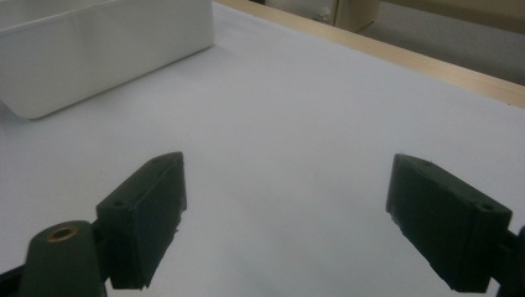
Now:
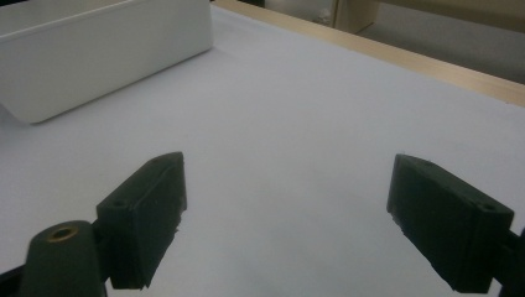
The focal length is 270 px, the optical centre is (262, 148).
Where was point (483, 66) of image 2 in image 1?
[482, 66]
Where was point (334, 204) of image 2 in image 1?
[336, 204]
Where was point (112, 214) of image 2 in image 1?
on the gripper
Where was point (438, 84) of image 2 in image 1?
[440, 85]
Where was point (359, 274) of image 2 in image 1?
[361, 274]
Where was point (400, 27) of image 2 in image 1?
[400, 27]
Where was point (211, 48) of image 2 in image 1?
[211, 46]
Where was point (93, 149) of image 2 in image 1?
[93, 145]
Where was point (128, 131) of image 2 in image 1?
[128, 128]
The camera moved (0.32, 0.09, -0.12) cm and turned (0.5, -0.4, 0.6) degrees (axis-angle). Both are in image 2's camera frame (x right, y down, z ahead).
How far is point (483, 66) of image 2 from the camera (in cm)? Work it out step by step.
Same point in image 1: (482, 66)
Lens distortion: small
Corrected for the turn = (482, 66) rotated by (-0.5, 0.4, -0.6) degrees = (484, 66)
Shift in x = 484 − 483 = 1 px, too small to triangulate
Depth ≈ 159.1 cm
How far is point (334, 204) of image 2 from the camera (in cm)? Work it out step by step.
Same point in image 1: (336, 204)
Lens distortion: small
Corrected for the turn = (336, 204) rotated by (-0.5, 0.4, -0.6) degrees = (339, 206)
Shift in x = 339 − 334 = 5 px, too small to triangulate
Depth ≈ 21.7 cm
